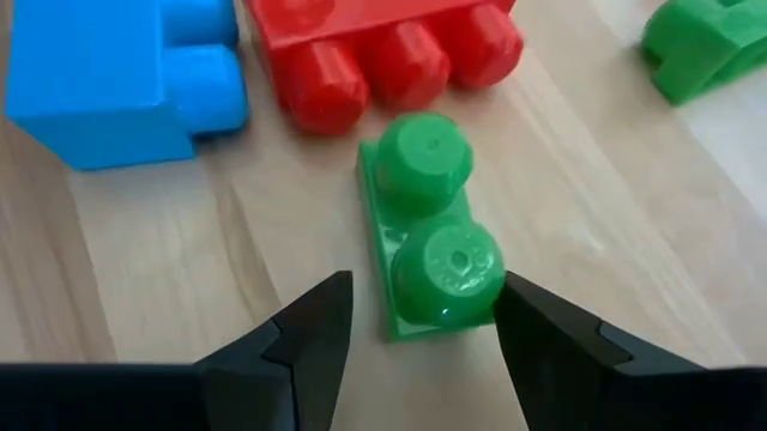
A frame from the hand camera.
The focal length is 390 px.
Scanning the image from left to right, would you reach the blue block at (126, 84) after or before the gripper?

Before

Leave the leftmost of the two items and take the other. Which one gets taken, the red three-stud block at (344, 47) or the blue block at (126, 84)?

The red three-stud block

